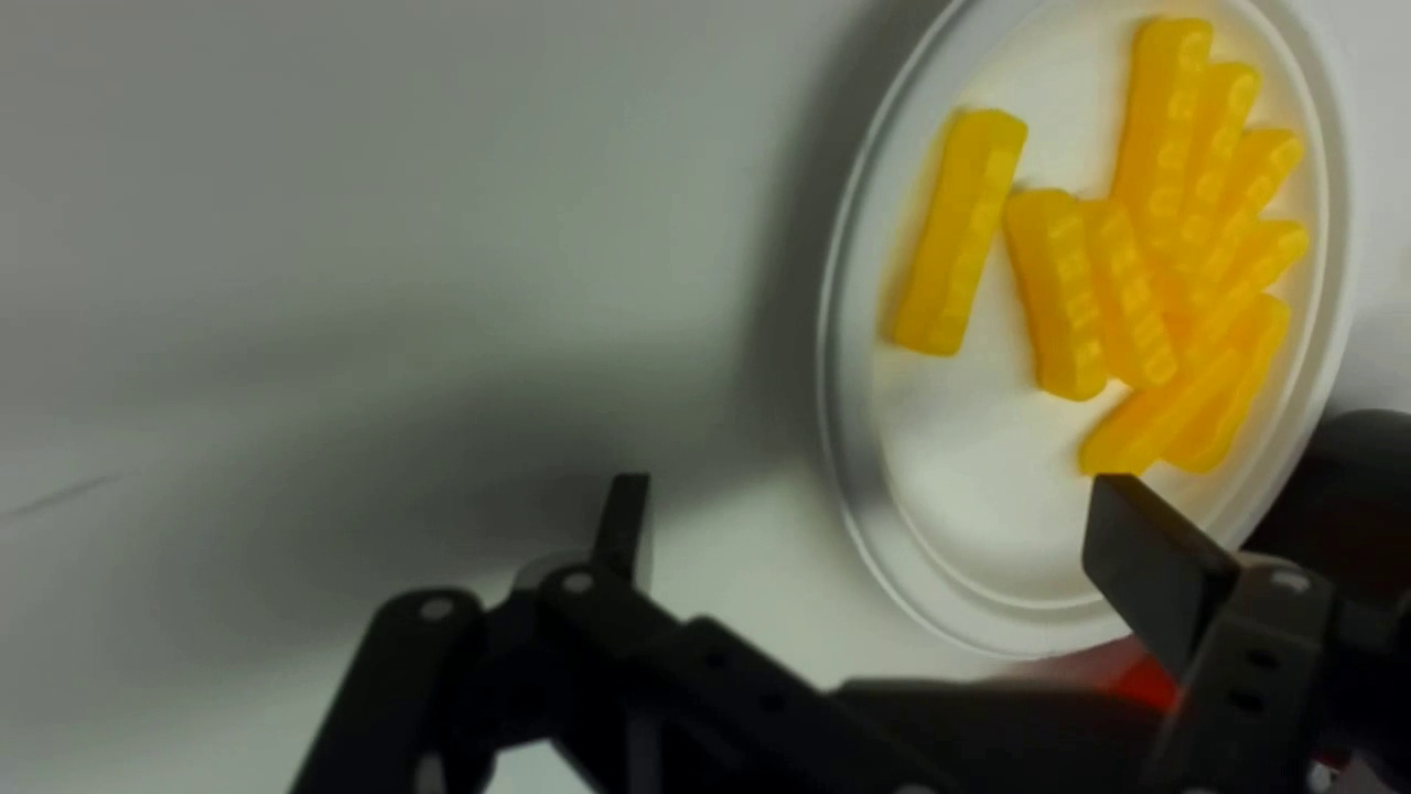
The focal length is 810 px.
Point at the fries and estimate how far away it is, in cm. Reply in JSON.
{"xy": [1064, 298], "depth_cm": 18.7}
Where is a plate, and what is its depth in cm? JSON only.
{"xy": [959, 475], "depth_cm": 20.7}
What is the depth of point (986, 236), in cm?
17.5
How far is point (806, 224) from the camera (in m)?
0.168
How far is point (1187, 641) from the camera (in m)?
0.127
